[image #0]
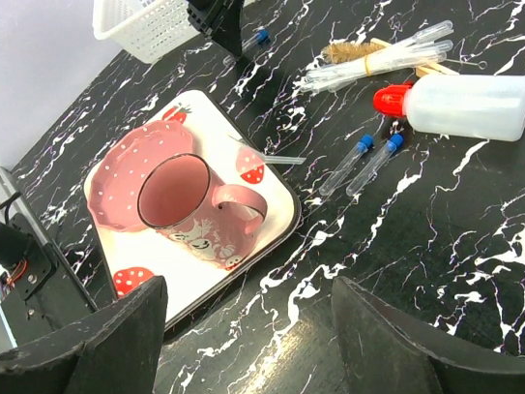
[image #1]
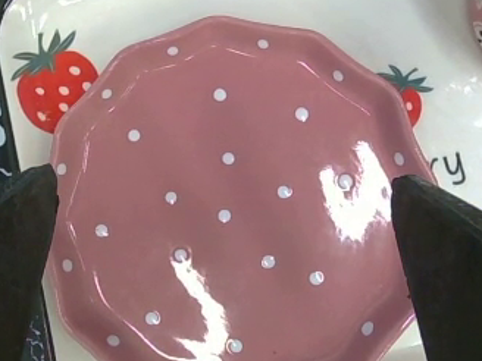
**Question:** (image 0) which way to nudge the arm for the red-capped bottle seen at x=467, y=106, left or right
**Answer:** right

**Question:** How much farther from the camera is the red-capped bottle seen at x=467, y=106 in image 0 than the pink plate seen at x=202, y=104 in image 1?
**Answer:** 62 mm

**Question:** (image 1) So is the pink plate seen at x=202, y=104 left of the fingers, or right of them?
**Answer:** left

